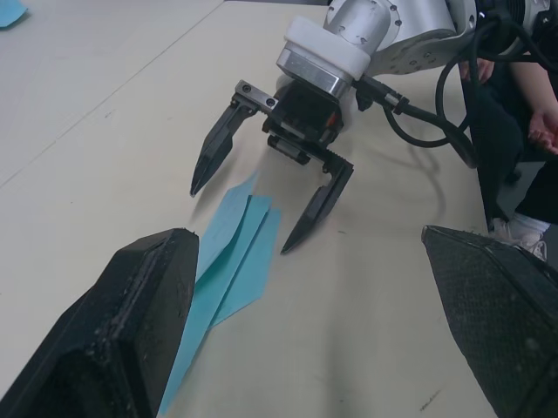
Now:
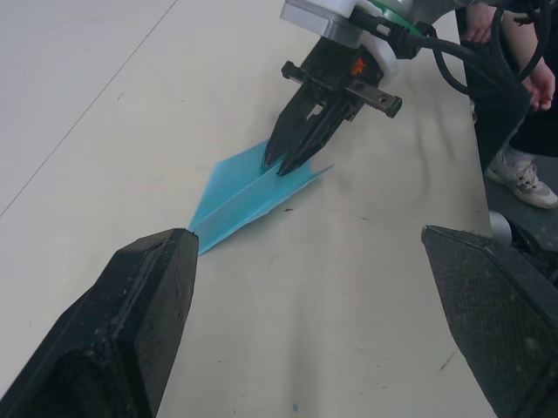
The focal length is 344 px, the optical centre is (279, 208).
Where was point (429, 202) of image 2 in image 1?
[416, 221]
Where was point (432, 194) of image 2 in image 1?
[420, 213]
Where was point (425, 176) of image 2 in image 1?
[413, 194]
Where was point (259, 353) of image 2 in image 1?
[209, 378]
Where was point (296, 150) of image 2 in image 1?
moved
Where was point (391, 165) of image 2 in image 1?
[377, 184]
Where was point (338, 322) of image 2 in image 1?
[304, 347]
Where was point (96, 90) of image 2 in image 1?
[91, 113]
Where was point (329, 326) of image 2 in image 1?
[292, 351]
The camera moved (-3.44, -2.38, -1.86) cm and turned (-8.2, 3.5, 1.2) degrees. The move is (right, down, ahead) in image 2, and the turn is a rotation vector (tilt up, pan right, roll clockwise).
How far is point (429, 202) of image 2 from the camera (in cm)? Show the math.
Match in image 1: (416, 221)
Lens distortion: small
Corrected for the turn = (416, 221) rotated by (8.2, -3.5, -1.2) degrees = (393, 169)
Shift in x = 393 − 429 = -36 px
Pixels from centre = 393 − 279 = 114 px
Depth = (focal length × move right − pixels from centre × move ahead) / shift = (344 × (-3.44) − 114 × (-1.86)) / (-36) = (-1183.36 − (-212.04)) / (-36) = -971.32 / (-36) = 27.0 cm
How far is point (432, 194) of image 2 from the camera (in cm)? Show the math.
Match in image 1: (420, 213)
Lens distortion: small
Corrected for the turn = (420, 213) rotated by (8.2, -3.5, -1.2) degrees = (397, 161)
Shift in x = 397 − 432 = -35 px
Pixels from centre = 397 − 279 = 118 px
Depth = (focal length × move right − pixels from centre × move ahead) / shift = (344 × (-3.44) − 118 × (-1.86)) / (-35) = (-1183.36 − (-219.48)) / (-35) = -963.88 / (-35) = 27.5 cm
